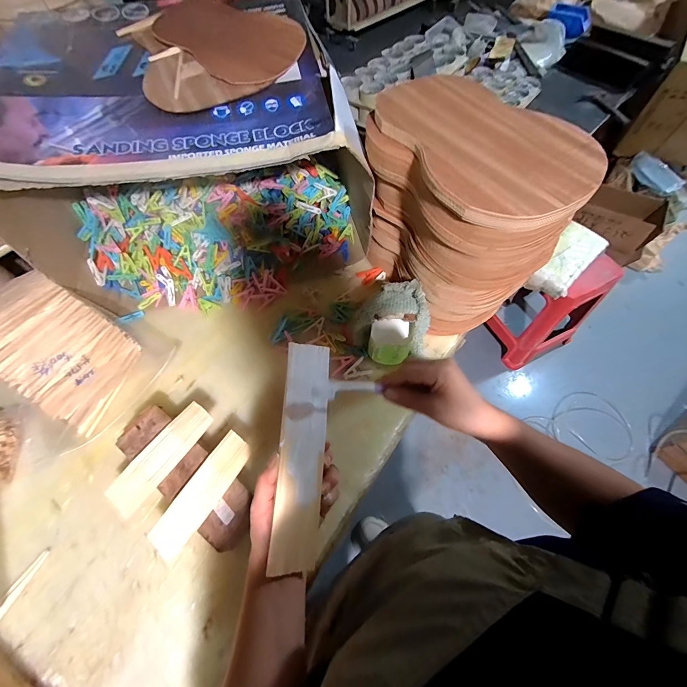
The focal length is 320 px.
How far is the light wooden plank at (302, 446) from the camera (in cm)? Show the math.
Opposite edges: (312, 344), (290, 574)
Real size: about 26.2 cm
Size in the image = sqrt((312 - 290)^2 + (574 - 344)^2) = 231 px
Depth = focal length * real size / size in the image = 320 * 26.2 / 231 = 36.3 cm
